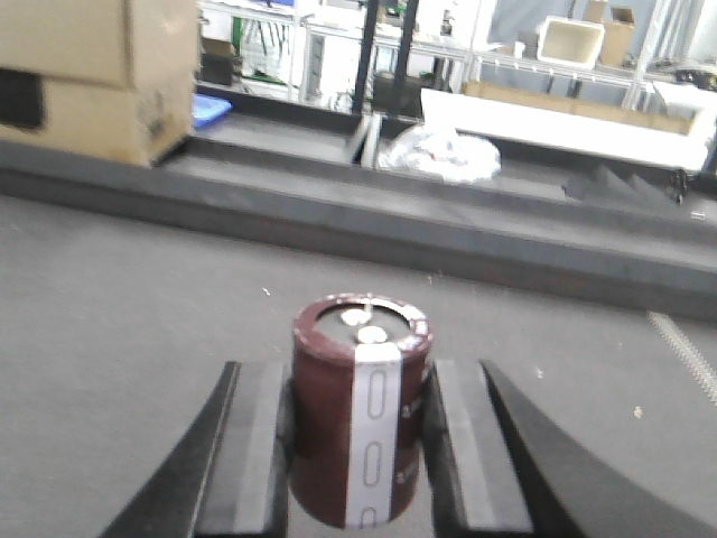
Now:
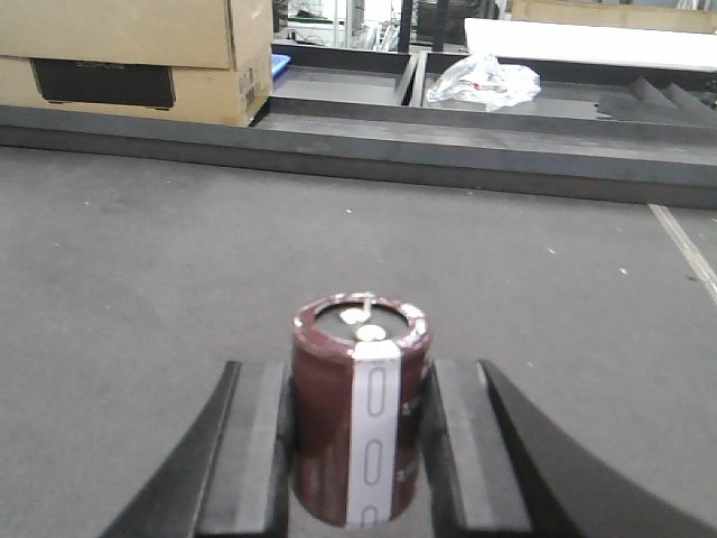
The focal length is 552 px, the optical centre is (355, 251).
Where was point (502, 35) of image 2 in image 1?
[458, 107]
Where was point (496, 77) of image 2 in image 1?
[455, 149]
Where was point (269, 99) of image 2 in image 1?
[187, 139]
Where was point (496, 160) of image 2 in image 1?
[465, 239]
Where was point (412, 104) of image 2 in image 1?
[362, 167]
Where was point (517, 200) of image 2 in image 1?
[488, 292]
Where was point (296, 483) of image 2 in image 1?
on the gripper
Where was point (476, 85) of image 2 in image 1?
[432, 155]
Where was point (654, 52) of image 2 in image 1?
[612, 143]
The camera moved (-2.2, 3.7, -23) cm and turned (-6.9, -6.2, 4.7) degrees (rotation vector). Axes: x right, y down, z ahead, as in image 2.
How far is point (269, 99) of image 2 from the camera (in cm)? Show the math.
Same point in image 1: (187, 139)
Lens distortion: small
Corrected for the turn = (187, 139) rotated by (6.9, 6.2, -4.7) degrees = (235, 84)
Shift in x = 235 - 269 = -34 px
Pixels from centre = 235 - 355 = -120 px
Depth = (focal length * move right - pixels from centre * move ahead) / shift = (552 * (-2.2) - (-120) * (-23)) / (-34) = (-1214.4 - 2760) / (-34) = -3974.4 / (-34) = 116.9 cm
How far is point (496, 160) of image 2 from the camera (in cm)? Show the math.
Same point in image 1: (465, 239)
Lens distortion: small
Corrected for the turn = (465, 239) rotated by (6.9, 6.2, -4.7) degrees = (526, 159)
Shift in x = 526 - 496 = 30 px
Pixels from centre = 526 - 355 = 171 px
Depth = (focal length * move right - pixels from centre * move ahead) / shift = (552 * (-2.2) - 171 * (-23)) / 30 = (-1214.4 - (-3933)) / 30 = 2718.6 / 30 = 90.6 cm
